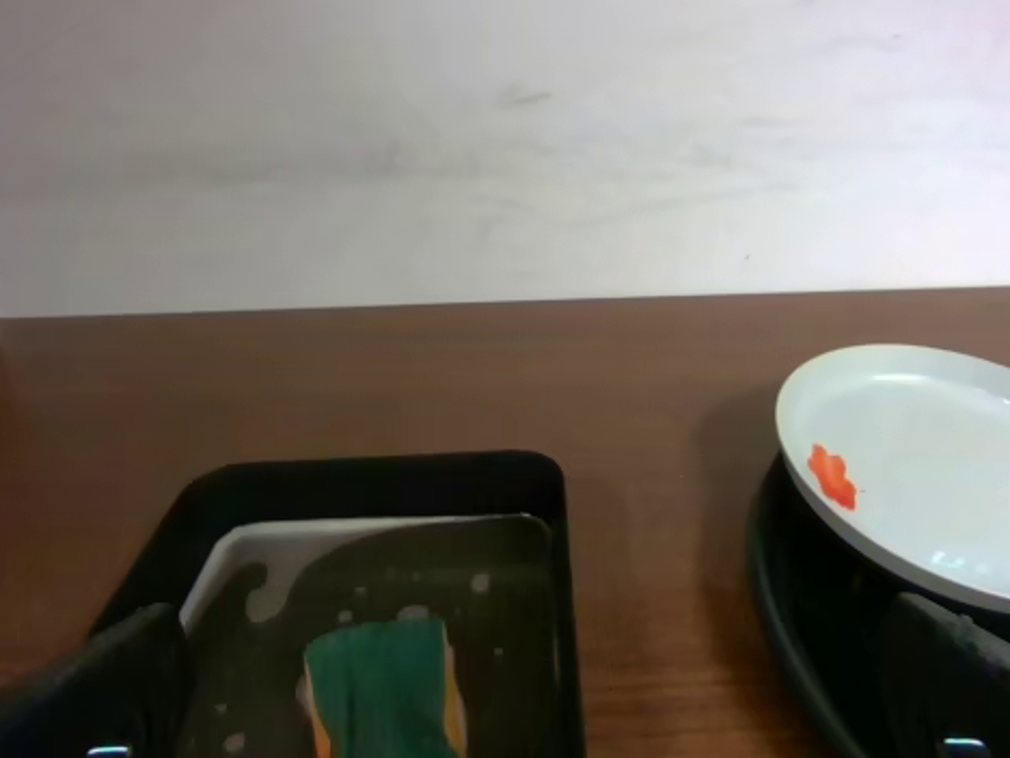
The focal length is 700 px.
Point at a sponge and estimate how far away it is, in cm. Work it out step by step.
Pixel: (387, 709)
Opposite edges: (311, 717), (458, 694)
Size in the image = sqrt((458 - 311)^2 + (717 - 694)^2) = 149 px
Real size: about 5.3 cm
Depth = focal length * real size / size in the image = 700 * 5.3 / 149 = 24.9 cm
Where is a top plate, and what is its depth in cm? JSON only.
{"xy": [991, 489], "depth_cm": 36.1}
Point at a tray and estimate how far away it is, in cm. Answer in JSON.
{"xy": [823, 592], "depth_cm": 30.8}
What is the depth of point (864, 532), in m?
0.30
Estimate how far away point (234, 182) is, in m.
0.59
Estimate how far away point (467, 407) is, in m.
0.48
